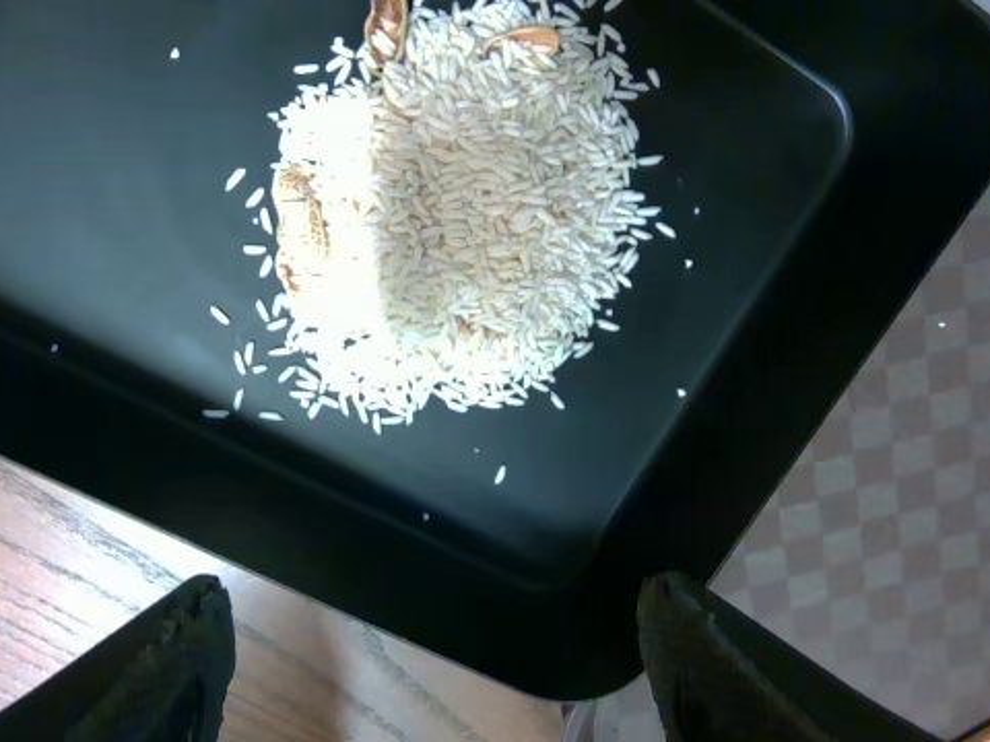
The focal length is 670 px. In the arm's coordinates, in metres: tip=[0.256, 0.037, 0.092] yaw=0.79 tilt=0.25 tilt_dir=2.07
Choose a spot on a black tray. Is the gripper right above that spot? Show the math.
Black tray: pixel (7, 235)
Going straight down, the gripper lands at: (403, 415)
Gap right in the picture ≈ -0.106 m
Gap up in the picture ≈ 0.050 m
Picture right, in the arm's axes = (cos(yaw), sin(yaw)) = (cos(0.79), sin(0.79)) = (0.704, 0.710)
Picture up, in the arm's axes = (-sin(yaw), cos(yaw)) = (-0.710, 0.704)
Move = gap right × picture right + gap up × picture up = -0.106 × (0.704, 0.710) + 0.050 × (-0.710, 0.704) = (-0.110, -0.040) m
New position = tip + move = (0.256, 0.037) + (-0.110, -0.040) = (0.146, -0.003) m
Distance to move = √((-0.110)² + (-0.040)²) = 0.117 m
Lined up (within 0.02 m)? 0.117 ≥ 0.02, so no
